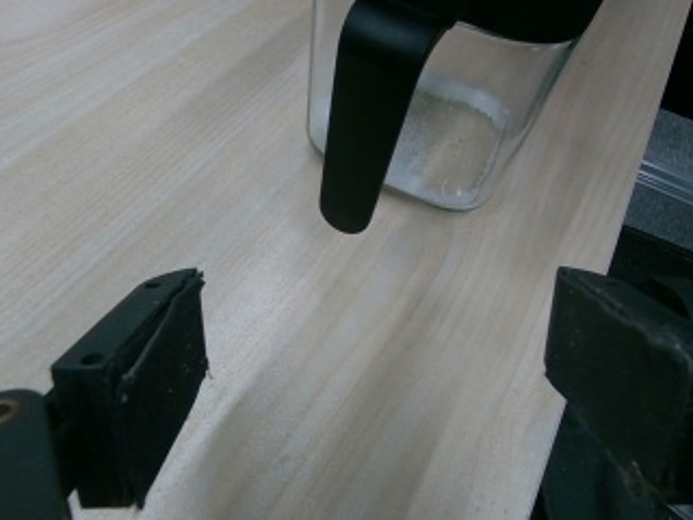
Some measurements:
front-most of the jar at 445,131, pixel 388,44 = Pixel 388,44
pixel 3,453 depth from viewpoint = 2 inches
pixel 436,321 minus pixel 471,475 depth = 1 inch
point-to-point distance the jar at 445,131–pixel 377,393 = 3 inches
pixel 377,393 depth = 5 inches
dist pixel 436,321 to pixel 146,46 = 7 inches
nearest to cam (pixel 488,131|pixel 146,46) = Pixel 488,131
